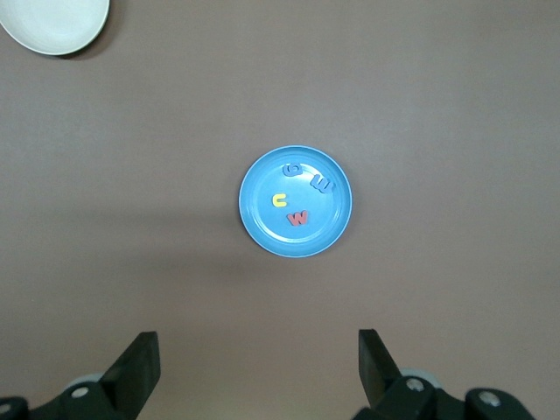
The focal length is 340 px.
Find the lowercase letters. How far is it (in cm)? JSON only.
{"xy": [298, 219], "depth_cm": 61.3}
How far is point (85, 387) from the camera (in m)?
0.10
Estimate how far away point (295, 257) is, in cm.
60.4
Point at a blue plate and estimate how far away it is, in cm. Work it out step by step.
Position in the image: (262, 229)
Edge pixels: (238, 201), (353, 201)
Size in pixels = 353 - 238 = 115 px
True size ≈ 20.0 cm
Distance from the camera = focal length × true size / size in pixels = 340 × 20.0 / 115 = 59.1 cm
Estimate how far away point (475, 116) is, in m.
0.59
